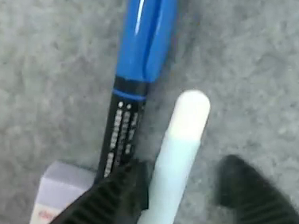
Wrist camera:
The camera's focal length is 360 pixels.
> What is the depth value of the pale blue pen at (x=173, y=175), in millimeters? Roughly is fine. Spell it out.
one hundred eighteen millimetres
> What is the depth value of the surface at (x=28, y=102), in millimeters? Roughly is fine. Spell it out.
one hundred seventeen millimetres
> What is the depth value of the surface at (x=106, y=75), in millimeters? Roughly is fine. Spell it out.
one hundred fourteen millimetres
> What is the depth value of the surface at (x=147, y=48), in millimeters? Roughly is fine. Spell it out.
one hundred four millimetres
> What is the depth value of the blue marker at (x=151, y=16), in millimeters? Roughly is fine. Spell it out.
one hundred one millimetres
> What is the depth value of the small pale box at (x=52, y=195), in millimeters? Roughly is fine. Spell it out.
one hundred twelve millimetres
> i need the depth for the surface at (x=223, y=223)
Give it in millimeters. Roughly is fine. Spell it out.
one hundred twenty-five millimetres
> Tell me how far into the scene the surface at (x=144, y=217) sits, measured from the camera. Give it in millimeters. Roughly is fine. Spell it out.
one hundred twenty-three millimetres
